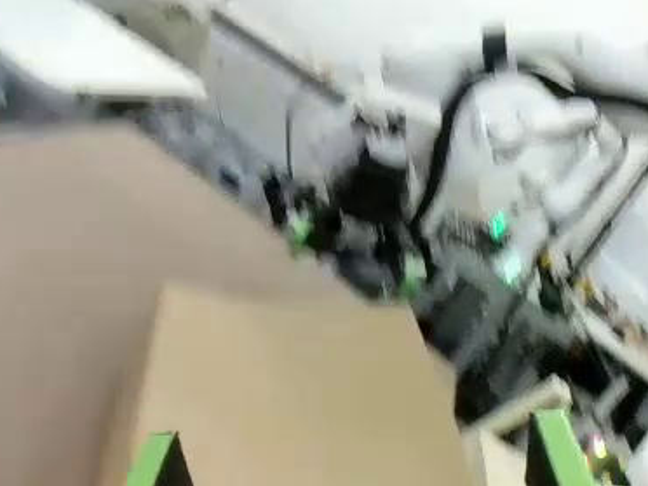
Q1. Estimate depth: the point at (x=417, y=246).
A: 1.24m
B: 0.57m
A1. B: 0.57m

Q2. If you measured from the camera, would the point at (x=629, y=209) or the point at (x=368, y=28) be closer?
A: the point at (x=629, y=209)
B: the point at (x=368, y=28)
A2. A: the point at (x=629, y=209)

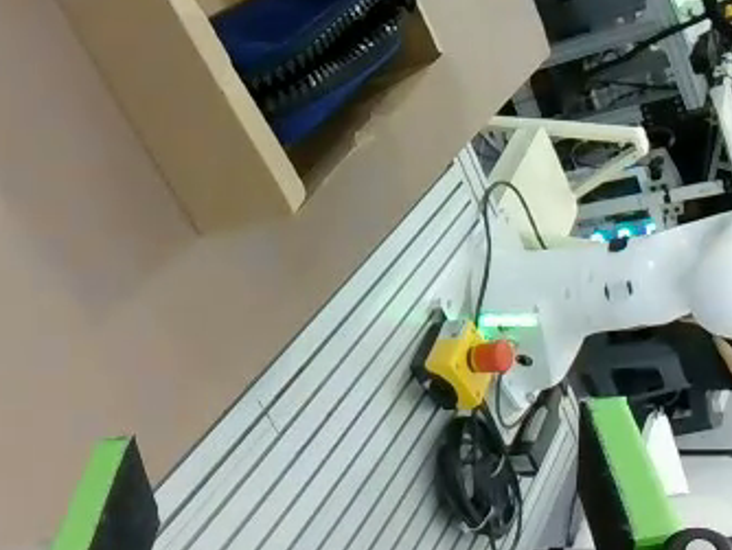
Q3. Estimate depth: the point at (x=231, y=483).
A: 0.68m
B: 0.33m
A3. A: 0.68m

Q4. If you measured from the camera, would the point at (x=290, y=314) or the point at (x=275, y=520) be closer?
A: the point at (x=275, y=520)
B: the point at (x=290, y=314)
A4. B: the point at (x=290, y=314)

